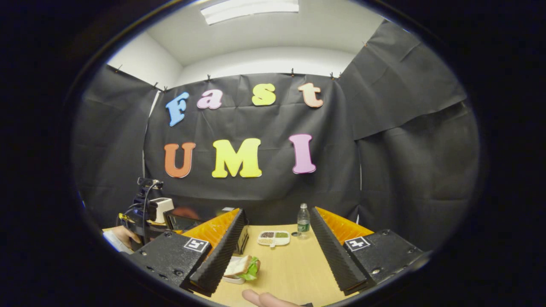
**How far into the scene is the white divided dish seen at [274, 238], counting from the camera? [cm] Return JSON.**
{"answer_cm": 55.4}

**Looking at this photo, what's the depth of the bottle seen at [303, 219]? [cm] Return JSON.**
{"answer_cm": 55.5}

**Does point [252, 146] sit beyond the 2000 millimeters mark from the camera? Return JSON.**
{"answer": false}

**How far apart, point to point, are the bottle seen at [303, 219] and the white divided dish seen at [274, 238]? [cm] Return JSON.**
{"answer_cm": 18.2}

